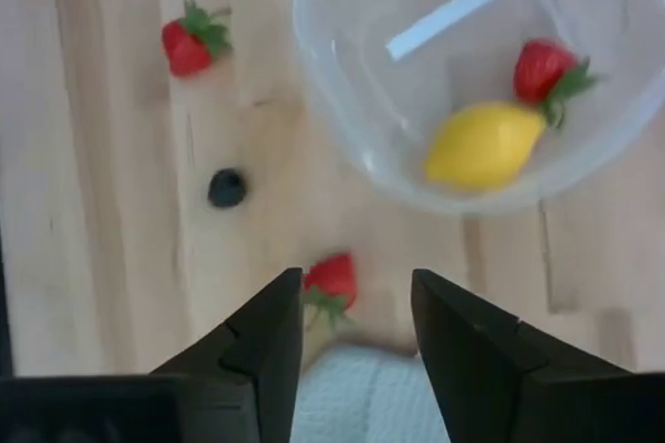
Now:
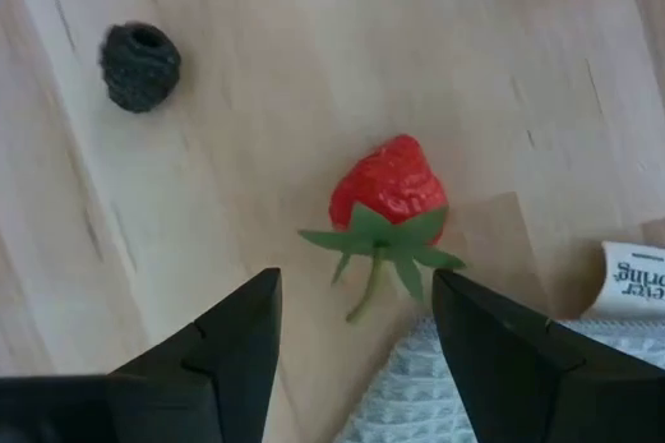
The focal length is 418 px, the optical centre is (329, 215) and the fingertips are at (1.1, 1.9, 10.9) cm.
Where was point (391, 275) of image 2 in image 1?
[325, 318]
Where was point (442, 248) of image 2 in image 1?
[351, 310]
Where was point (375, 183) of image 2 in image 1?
[324, 276]
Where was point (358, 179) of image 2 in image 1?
[316, 272]
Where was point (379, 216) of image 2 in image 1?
[322, 291]
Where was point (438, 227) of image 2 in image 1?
[350, 301]
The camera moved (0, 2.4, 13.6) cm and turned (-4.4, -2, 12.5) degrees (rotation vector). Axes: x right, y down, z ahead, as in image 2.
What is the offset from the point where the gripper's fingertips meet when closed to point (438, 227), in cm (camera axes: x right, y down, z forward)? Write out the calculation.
Match in image 1: (350, 301)
Lens distortion: small
With the camera's turn undone = (350, 301) rotated by (4.4, 2, -12.5) degrees = (379, 260)
Disparity in x = 379 - 438 = -59 px
Pixels from centre = 379 - 329 = 50 px
Depth = (focal length * move right - pixels from centre * move ahead) / disparity = (418 * 0 - 50 * 13.6) / (-59) = (0 - 680) / (-59) = -680 / (-59) = 11.5 cm
Right of the camera = (x - centre x) * depth / focal length = (438 - 329) * 11.5 / 418 = 3.0 cm
Down from the camera = (y - centre y) * depth / focal length = (227 - 215) * 11.5 / 418 = 0.3 cm
From the fingertips = (right, down, depth) - fingertips = (3.0, 0.3, 11.5) - (1.1, 1.9, 10.9) = (1.9, -1.6, 0.6) cm
Between the fingers? maybe
